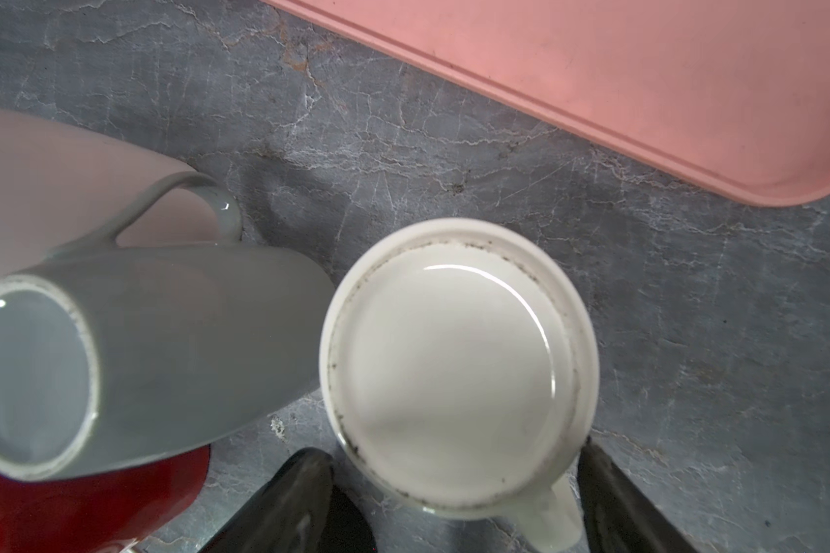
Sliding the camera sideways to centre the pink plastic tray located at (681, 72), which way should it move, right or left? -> Right
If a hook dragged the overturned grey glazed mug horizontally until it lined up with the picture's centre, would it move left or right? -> Right
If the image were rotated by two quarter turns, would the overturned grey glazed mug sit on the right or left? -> Right
